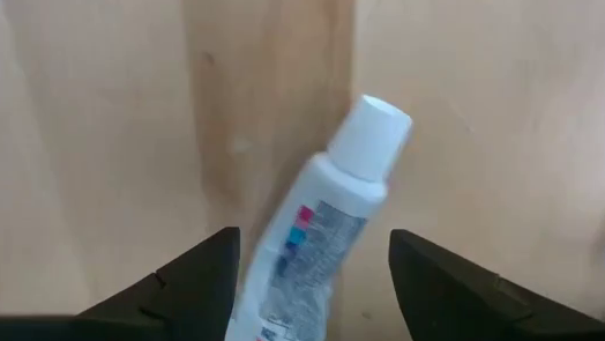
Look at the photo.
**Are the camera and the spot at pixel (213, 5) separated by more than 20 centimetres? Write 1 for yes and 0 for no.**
0

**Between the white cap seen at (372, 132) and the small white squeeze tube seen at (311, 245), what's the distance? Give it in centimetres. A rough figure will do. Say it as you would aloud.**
three centimetres

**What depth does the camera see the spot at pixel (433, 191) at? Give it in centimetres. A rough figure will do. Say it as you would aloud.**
twelve centimetres

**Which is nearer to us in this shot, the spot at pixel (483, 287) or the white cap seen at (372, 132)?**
the spot at pixel (483, 287)

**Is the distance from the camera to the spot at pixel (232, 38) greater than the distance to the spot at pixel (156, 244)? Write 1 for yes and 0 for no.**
0

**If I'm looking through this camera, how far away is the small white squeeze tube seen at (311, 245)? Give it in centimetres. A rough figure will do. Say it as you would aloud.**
ten centimetres

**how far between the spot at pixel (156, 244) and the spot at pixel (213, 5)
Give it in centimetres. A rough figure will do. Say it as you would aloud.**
eight centimetres

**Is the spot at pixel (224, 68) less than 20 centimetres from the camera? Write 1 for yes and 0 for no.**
1

